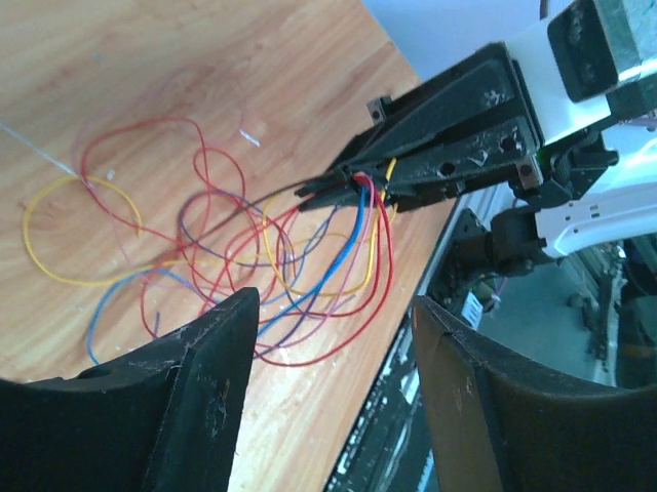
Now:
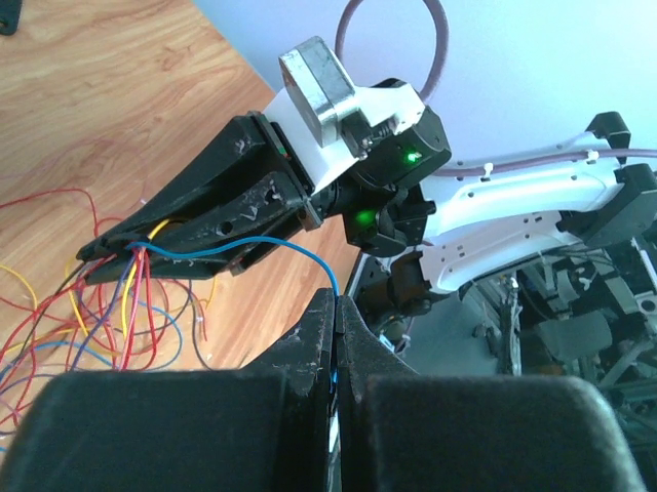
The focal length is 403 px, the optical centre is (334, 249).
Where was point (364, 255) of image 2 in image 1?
[459, 208]
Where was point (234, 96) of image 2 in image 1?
[335, 24]
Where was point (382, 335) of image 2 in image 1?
[470, 293]
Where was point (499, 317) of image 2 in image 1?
[598, 287]
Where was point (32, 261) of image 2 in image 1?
[141, 186]
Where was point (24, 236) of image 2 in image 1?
[134, 160]
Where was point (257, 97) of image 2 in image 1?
[359, 26]
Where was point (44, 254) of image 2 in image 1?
[152, 180]
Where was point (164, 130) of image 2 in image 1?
[265, 58]
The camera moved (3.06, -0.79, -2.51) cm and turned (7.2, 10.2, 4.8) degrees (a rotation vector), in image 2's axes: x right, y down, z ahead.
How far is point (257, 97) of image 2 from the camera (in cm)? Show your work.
Same point in image 1: (359, 26)
Lens distortion: small
With the camera's turn undone = (359, 26) rotated by (-7.2, -10.2, -4.8) degrees = (272, 88)
Disparity in x = 272 - 257 = 15 px
Pixels from centre = 272 - 334 = -62 px
Depth = (focal length · move right - pixels from centre · move ahead) / disparity = (403 · 3.06 - (-62) · (-2.51)) / 15 = (1233.18 - 155.62) / 15 = 1077.56 / 15 = 71.8 cm
